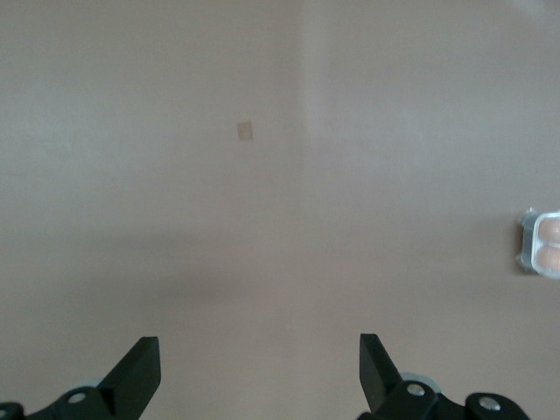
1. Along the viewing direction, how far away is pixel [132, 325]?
59.0 cm
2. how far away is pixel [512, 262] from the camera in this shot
58.1 cm
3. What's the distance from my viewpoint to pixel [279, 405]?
60.6 cm
